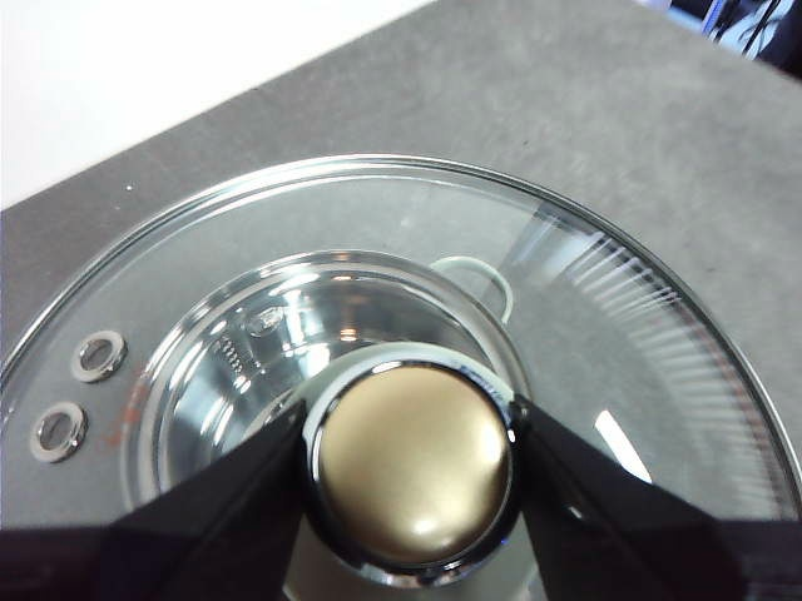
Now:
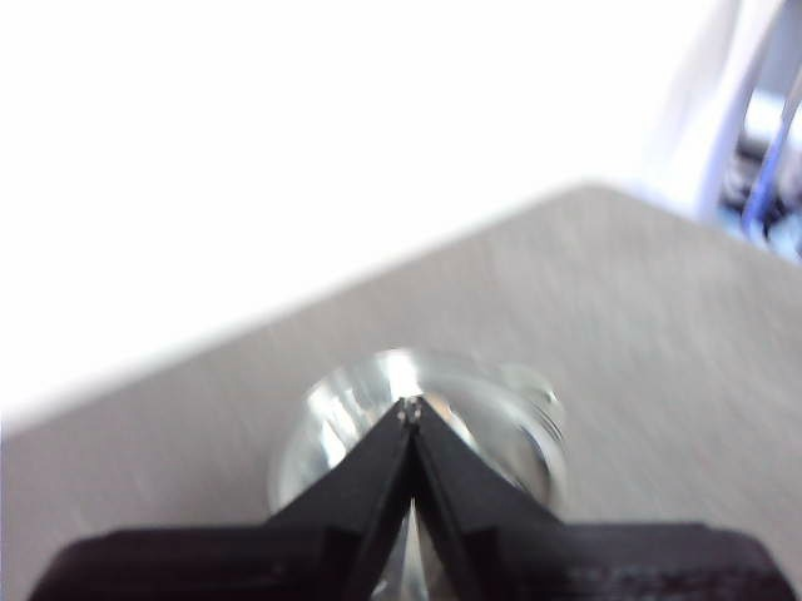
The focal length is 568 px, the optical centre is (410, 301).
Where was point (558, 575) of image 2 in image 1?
on the gripper
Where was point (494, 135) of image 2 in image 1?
out of view
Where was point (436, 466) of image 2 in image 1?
on the gripper
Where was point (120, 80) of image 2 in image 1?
out of view
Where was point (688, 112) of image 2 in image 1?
out of view
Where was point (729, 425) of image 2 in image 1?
[698, 287]
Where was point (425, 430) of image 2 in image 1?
on the gripper
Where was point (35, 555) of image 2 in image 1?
out of view
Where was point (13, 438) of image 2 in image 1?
out of view
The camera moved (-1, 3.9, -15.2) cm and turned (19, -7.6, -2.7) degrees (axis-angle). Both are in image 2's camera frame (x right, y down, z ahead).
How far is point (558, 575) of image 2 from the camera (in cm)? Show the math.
Match in image 1: it moves with the camera, so can't triangulate
Estimated depth ≈ 5.2 cm
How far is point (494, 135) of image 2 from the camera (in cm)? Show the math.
Match in image 1: out of view, so can't triangulate
Estimated depth ≈ 97.9 cm
